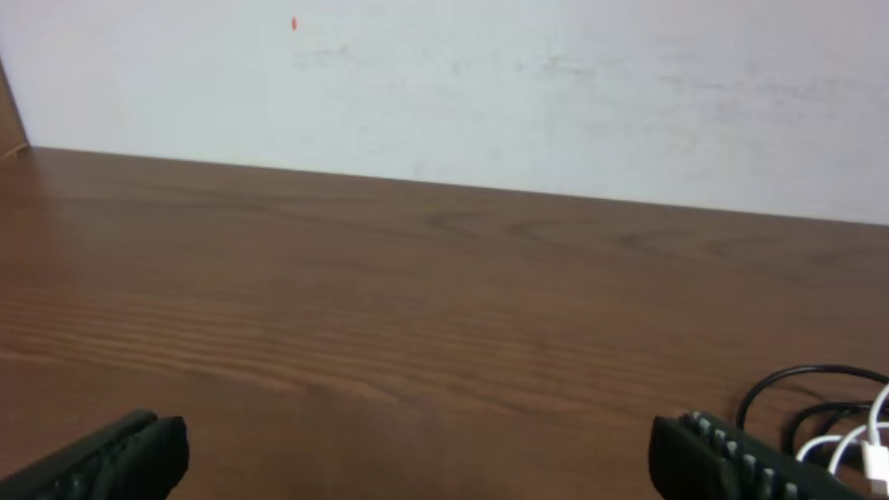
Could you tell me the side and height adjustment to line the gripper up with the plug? 22.8 cm to the right and 12.8 cm down.
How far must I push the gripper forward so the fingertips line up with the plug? 11.8 cm.
